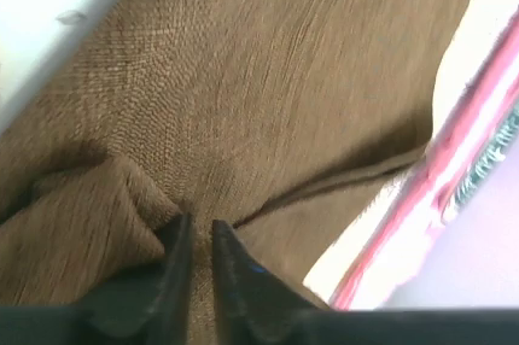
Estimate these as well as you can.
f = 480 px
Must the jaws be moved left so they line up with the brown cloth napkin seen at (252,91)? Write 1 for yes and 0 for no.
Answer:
0
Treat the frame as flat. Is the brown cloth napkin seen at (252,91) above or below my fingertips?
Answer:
above
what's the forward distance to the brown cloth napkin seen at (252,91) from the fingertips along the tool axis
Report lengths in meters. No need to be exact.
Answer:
0.03 m
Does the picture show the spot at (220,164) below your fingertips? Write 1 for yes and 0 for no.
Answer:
0
